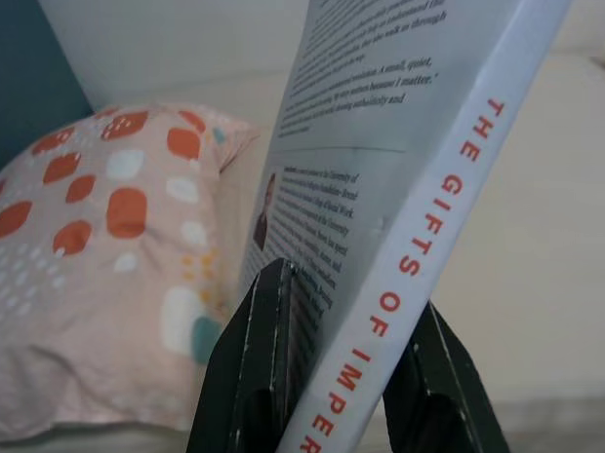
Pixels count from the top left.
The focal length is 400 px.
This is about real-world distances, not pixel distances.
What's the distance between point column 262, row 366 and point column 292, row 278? That's roughly 44 millimeters.
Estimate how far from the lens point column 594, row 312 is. Looks like 457 millimeters.
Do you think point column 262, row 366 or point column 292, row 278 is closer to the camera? I'd say point column 262, row 366.
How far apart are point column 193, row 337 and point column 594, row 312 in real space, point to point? approx 451 millimeters
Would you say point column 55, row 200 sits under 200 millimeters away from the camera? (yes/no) no
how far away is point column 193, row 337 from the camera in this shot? The depth is 405 millimeters.
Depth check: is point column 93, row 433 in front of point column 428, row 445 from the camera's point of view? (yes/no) no
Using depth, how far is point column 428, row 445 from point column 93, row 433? My estimate is 445 millimeters.
